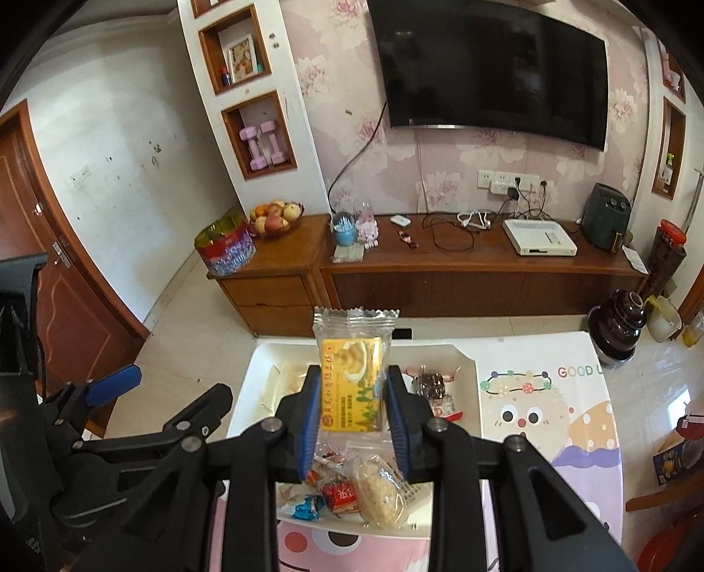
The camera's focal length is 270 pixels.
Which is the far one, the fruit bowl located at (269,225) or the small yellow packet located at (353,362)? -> The fruit bowl.
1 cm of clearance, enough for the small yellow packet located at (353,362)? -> No.
